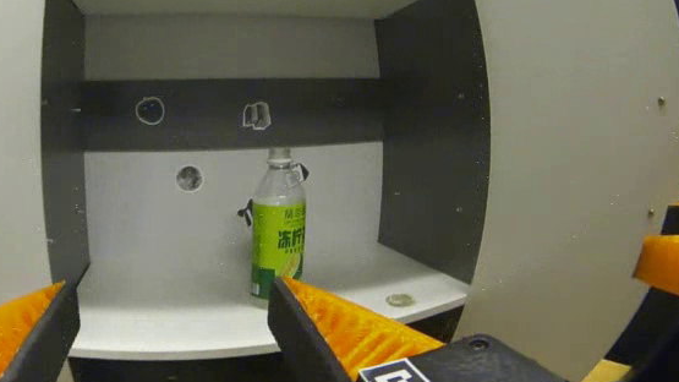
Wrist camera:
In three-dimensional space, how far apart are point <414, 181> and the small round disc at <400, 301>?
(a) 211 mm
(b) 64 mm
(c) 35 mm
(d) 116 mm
a
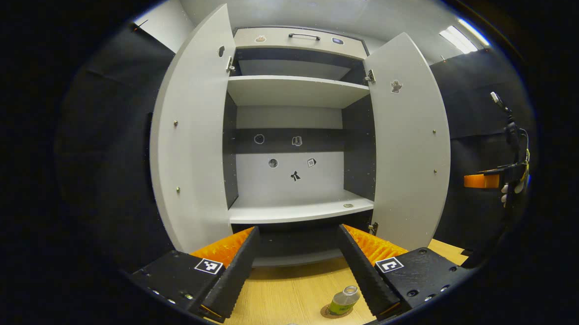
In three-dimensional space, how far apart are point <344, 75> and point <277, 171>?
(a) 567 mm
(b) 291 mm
a
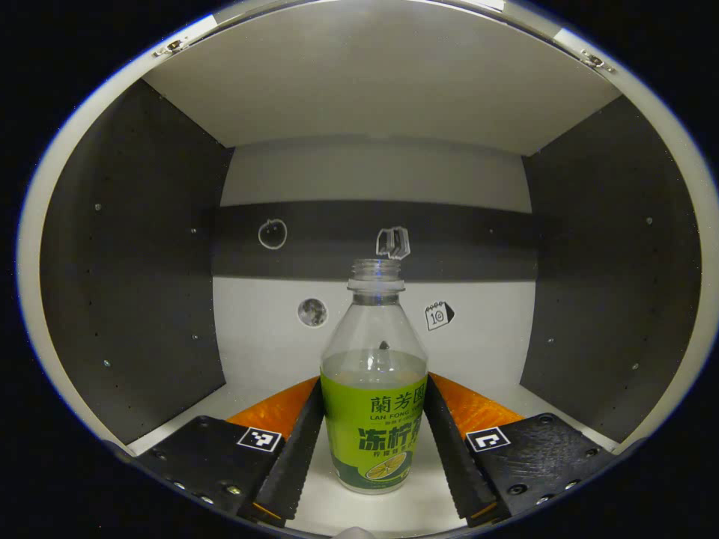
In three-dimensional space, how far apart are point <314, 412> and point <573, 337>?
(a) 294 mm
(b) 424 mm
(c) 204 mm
a
